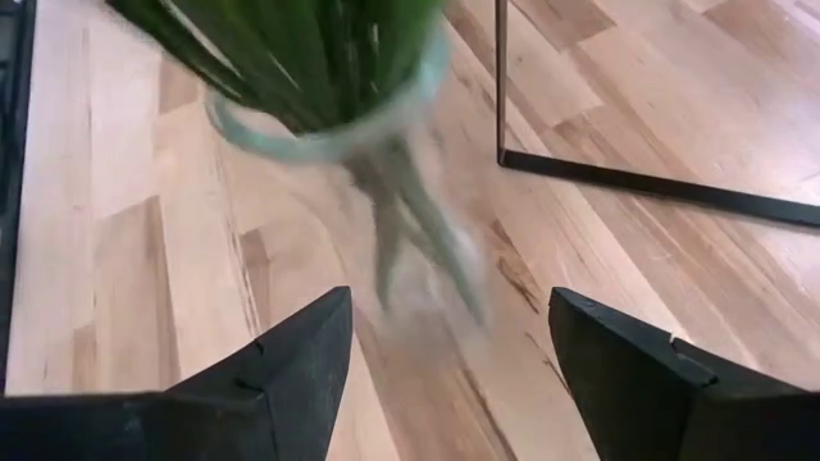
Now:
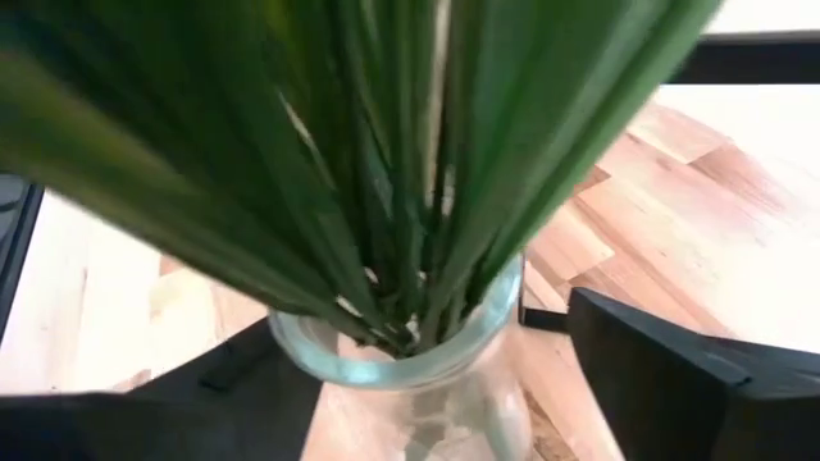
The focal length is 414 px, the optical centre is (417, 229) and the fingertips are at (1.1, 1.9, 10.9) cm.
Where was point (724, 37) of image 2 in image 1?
out of view
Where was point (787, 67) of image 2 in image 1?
out of view
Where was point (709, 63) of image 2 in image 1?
out of view
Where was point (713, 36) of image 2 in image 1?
out of view
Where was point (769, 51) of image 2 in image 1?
out of view
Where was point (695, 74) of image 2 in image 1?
out of view
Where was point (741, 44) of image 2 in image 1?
out of view
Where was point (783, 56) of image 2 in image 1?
out of view
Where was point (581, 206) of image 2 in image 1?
[579, 56]
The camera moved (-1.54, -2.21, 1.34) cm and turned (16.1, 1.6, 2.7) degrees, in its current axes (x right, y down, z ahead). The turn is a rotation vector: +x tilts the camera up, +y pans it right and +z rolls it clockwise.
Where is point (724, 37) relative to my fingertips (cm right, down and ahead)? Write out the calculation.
Match in image 1: out of view, so can't triangulate
Depth ~ 9.7 cm
Right of the camera = (x - centre x) * depth / focal length = (724 - 417) * 9.7 / 414 = 7.2 cm
Down from the camera = (y - centre y) * depth / focal length = (37 - 229) * 9.7 / 414 = -4.5 cm
Offset = (right, down, depth) - fingertips = (7.2, -4.5, 9.7) - (1.1, 1.9, 10.9) = (6.1, -6.4, -1.2) cm
Would closing now pinch that exact spot? no
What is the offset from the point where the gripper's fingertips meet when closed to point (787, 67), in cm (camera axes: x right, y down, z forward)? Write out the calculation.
Match in image 1: out of view, so can't triangulate
Depth ~ 9.8 cm
Right of the camera = (x - centre x) * depth / focal length = (787 - 417) * 9.8 / 414 = 8.8 cm
Down from the camera = (y - centre y) * depth / focal length = (67 - 229) * 9.8 / 414 = -3.8 cm
Offset = (right, down, depth) - fingertips = (8.8, -3.8, 9.8) - (1.1, 1.9, 10.9) = (7.7, -5.7, -1.1) cm
Would closing now pinch that exact spot? no
